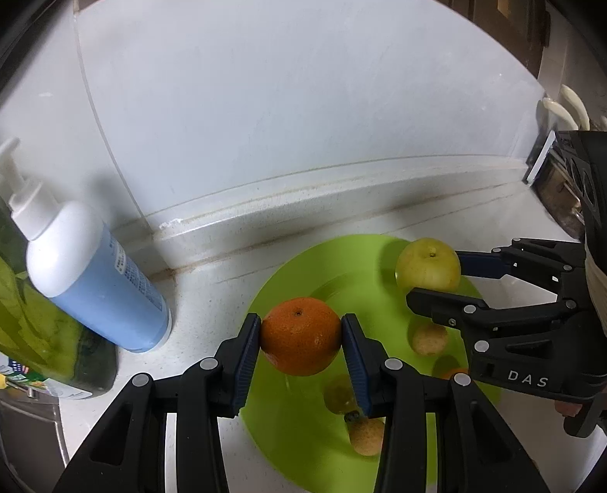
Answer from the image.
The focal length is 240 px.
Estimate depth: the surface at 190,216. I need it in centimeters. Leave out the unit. 19.0
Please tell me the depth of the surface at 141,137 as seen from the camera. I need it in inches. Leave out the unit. 4.9
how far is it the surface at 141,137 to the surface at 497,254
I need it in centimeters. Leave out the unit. 26.0
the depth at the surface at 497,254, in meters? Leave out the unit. 0.126
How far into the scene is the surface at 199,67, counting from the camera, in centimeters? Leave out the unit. 10.7
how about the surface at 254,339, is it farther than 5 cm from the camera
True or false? True.
